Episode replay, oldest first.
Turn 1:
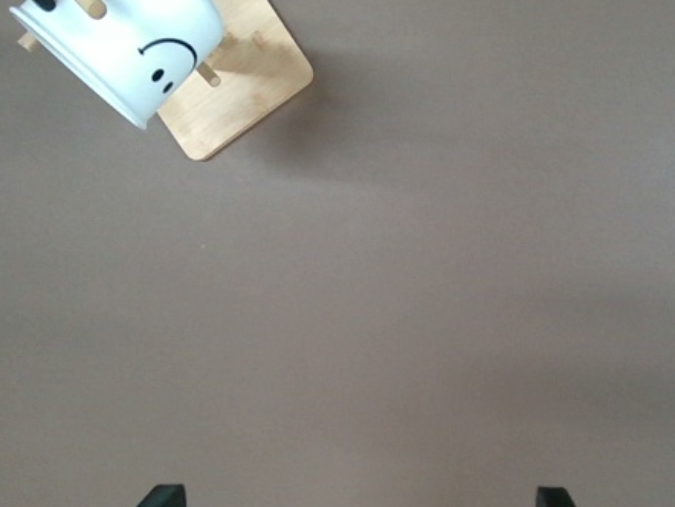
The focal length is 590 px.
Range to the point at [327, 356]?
approximately 65.4 cm
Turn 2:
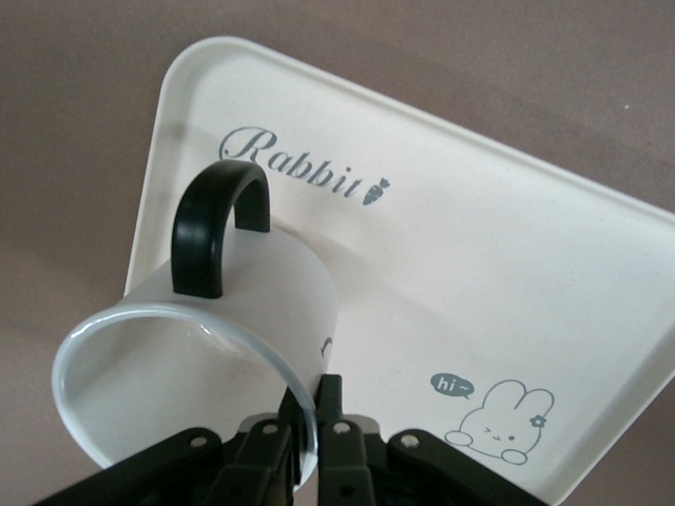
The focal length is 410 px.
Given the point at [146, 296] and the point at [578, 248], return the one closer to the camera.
the point at [146, 296]
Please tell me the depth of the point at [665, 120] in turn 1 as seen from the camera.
approximately 57.7 cm
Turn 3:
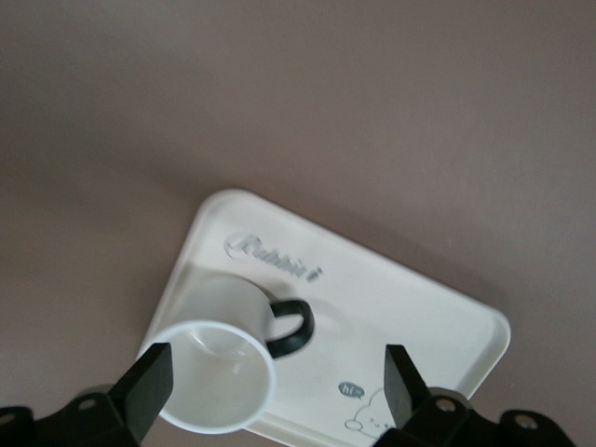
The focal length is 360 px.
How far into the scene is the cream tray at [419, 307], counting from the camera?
approximately 33.1 cm
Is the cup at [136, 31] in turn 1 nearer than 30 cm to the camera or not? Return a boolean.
false
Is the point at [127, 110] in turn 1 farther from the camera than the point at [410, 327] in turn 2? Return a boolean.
true
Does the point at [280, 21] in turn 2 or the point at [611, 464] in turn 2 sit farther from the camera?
the point at [611, 464] in turn 2
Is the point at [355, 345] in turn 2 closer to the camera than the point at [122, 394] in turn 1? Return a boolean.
true
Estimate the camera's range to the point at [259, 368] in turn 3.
approximately 28.0 cm
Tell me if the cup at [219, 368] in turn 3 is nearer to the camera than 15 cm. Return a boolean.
false
